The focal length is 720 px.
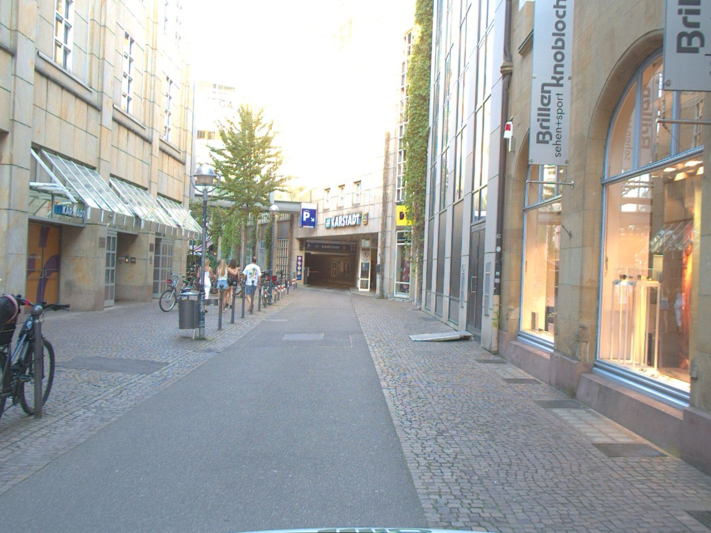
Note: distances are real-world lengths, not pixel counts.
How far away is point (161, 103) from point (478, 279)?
15.8 meters

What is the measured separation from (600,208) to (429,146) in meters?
18.0

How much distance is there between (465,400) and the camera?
8.23m

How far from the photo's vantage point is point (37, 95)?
16.0 meters

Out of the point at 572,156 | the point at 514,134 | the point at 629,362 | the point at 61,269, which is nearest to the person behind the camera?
the point at 629,362

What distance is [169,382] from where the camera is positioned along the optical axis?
31.4 feet

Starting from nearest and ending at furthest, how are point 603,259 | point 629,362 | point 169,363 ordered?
point 629,362 → point 603,259 → point 169,363

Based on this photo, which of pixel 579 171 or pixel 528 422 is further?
pixel 579 171

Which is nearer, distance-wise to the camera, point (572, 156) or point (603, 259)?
point (603, 259)

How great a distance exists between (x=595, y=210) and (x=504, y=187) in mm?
4360

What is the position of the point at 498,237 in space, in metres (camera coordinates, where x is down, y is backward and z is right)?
(-0.51, -13.32, 2.64)

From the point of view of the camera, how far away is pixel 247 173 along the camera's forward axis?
33.8 meters

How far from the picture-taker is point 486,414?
296 inches

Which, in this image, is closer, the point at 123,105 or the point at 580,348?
the point at 580,348

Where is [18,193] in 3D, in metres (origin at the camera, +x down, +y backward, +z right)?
(-1.49, -15.13, -7.19)

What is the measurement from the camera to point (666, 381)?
6919 millimetres

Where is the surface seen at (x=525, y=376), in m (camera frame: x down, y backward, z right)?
(1.50, -10.32, 2.43)

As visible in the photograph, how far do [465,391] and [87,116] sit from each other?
14368 millimetres

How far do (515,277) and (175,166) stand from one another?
19.5m

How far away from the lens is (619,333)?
8.72 m

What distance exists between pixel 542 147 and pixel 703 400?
4.22 m

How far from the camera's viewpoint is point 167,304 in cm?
2524

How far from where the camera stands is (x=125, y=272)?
25.3 metres
